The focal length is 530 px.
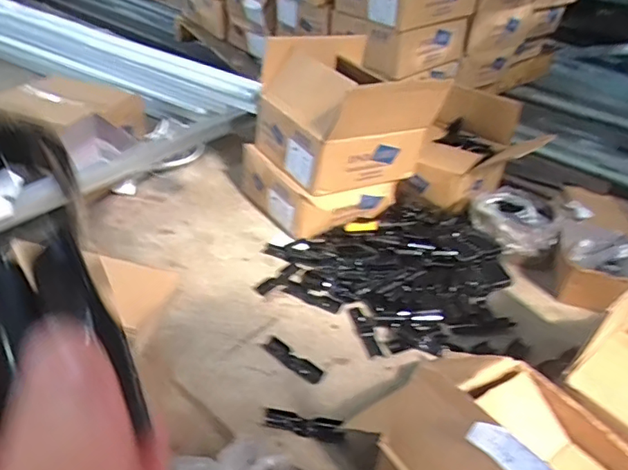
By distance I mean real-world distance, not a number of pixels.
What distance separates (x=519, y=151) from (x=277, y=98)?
690 mm

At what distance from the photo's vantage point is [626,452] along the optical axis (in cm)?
69.3

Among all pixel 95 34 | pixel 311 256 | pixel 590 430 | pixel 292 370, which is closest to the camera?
pixel 590 430

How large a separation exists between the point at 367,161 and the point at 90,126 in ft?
2.152

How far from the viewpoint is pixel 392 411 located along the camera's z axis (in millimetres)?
655

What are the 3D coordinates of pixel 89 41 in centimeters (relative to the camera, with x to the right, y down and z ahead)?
(-76.3, -65.8, 179.8)

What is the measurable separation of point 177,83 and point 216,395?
1063mm

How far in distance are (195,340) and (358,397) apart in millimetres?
305

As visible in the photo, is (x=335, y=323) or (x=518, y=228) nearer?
(x=335, y=323)

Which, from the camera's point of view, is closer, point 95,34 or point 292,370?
point 292,370

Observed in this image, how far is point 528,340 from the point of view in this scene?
1.032m

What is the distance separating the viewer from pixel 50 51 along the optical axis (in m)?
1.884

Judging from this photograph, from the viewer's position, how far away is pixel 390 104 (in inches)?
46.36

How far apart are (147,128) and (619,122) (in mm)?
1662

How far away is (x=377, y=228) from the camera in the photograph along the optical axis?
1.187 metres

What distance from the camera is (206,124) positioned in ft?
4.731

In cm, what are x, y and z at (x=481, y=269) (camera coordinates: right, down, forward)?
(36.0, 7.5, 113.4)

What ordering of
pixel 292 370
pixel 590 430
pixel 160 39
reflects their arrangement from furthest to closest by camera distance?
1. pixel 160 39
2. pixel 292 370
3. pixel 590 430

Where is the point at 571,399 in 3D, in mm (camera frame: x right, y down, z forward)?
(364, 233, 746)

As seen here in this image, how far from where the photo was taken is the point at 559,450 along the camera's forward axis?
754 mm

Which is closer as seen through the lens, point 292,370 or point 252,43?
point 292,370

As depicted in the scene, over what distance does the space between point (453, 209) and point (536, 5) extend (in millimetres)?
816

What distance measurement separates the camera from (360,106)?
1.222 meters
